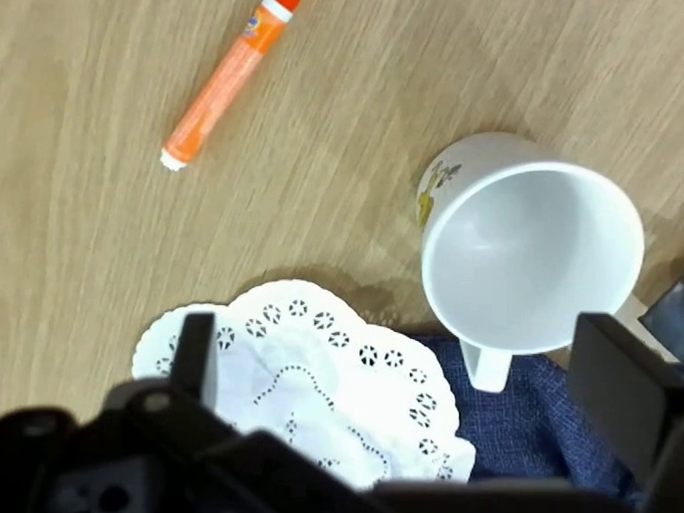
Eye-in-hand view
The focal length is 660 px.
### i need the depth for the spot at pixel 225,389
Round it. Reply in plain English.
Maybe 42 centimetres.

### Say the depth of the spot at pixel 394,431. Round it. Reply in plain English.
I'd estimate 42 centimetres.

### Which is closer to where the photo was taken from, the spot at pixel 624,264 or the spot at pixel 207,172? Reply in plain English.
The spot at pixel 624,264, by the look of it.

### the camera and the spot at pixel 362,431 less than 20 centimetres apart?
no

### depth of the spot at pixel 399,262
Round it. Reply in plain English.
Approximately 39 centimetres.

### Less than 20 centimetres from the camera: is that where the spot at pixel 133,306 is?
no

